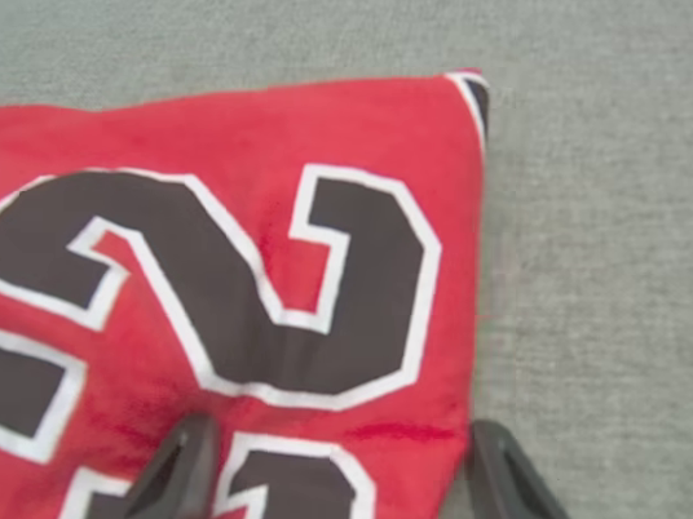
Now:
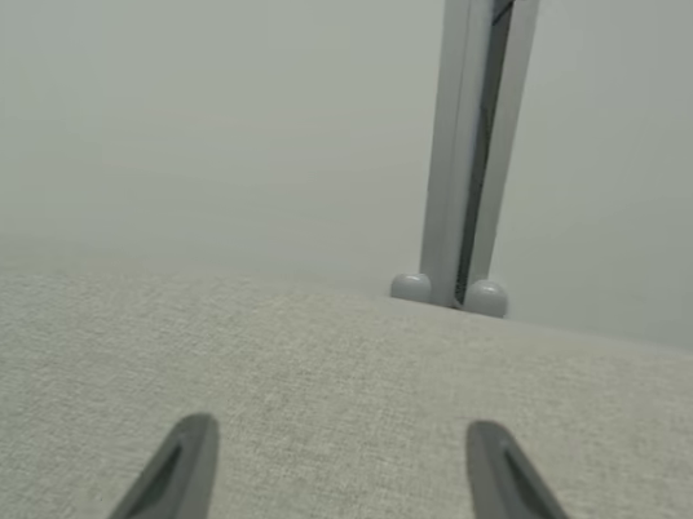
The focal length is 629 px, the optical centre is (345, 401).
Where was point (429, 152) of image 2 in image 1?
out of view
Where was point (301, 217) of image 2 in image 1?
out of view
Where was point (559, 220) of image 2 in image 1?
out of view
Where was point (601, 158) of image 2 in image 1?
out of view
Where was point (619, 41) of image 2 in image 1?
out of view
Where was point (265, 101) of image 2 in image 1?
out of view
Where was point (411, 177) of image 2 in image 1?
out of view
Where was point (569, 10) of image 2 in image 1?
out of view
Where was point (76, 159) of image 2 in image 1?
out of view
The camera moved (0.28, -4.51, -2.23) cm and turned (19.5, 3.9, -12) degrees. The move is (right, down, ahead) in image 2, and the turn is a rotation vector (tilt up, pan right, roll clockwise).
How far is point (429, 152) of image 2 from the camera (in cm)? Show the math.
In image 1: out of view, so can't triangulate
Depth by eye ≈ 52.5 cm
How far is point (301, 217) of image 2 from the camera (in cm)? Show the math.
In image 1: out of view, so can't triangulate
Depth by eye ≈ 59.5 cm
